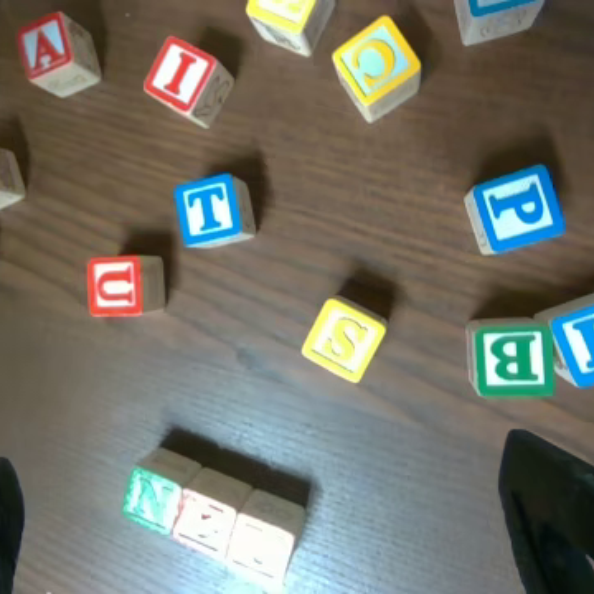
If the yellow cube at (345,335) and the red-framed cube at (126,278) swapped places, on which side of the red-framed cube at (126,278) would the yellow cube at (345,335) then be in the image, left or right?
left
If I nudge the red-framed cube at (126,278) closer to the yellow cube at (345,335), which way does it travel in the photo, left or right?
right
